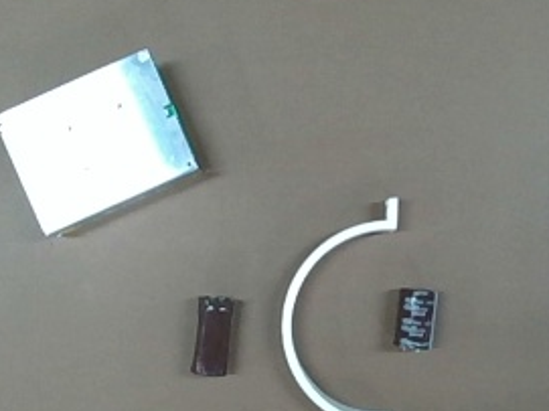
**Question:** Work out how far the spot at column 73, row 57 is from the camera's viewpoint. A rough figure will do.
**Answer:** Approximately 652 millimeters.

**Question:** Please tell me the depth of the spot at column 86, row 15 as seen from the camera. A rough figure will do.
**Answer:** The spot at column 86, row 15 sits about 654 millimeters away.

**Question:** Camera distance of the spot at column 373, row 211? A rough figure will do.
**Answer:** The camera is 638 millimeters from the spot at column 373, row 211.

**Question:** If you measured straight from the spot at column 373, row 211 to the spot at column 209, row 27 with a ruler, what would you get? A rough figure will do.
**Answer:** Close to 198 millimeters.

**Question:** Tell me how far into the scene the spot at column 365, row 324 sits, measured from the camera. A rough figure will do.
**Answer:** About 632 millimeters.

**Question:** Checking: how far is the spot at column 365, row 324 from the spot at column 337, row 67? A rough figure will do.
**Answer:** That's roughly 208 millimeters.

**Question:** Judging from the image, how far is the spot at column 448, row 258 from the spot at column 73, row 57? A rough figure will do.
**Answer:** Estimated: 343 millimeters.

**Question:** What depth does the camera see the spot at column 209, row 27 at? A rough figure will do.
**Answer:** Maybe 650 millimeters.

